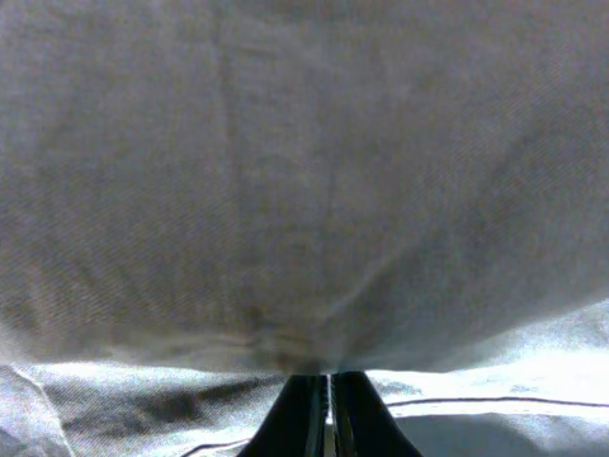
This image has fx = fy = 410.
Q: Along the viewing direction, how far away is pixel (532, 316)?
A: Approximately 11.0 cm.
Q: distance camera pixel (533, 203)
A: About 9.8 cm from the camera.
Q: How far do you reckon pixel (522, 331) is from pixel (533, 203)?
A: They're about 3.8 cm apart.
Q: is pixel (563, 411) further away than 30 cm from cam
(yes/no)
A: No.
